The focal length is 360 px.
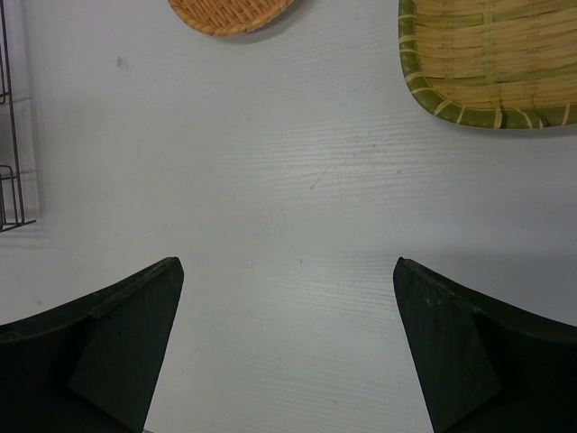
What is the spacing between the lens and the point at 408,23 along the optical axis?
238 mm

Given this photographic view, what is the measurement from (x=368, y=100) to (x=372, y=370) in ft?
0.738

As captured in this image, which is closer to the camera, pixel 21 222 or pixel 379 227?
pixel 379 227

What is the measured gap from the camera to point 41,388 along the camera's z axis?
0.066 m

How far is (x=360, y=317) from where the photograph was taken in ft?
0.991

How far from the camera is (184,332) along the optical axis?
389 mm

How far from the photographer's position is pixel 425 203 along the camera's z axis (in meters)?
0.273

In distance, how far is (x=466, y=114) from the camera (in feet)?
0.745

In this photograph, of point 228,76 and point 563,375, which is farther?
point 228,76

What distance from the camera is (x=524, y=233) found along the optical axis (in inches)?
9.71

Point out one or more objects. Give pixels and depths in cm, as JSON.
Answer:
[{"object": "orange plate", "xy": [230, 13], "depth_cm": 31.7}, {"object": "yellow-green plate", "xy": [491, 59], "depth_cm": 23.7}]

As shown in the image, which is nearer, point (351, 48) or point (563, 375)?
point (563, 375)

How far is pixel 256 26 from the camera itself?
0.299m

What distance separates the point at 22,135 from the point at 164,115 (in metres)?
0.261

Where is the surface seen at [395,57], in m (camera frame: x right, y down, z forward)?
(0.086, -0.123, 0.274)

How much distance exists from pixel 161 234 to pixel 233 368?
0.530 ft

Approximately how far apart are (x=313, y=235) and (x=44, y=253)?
399mm

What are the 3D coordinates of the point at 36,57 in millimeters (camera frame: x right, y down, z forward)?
(-327, -207, 461)
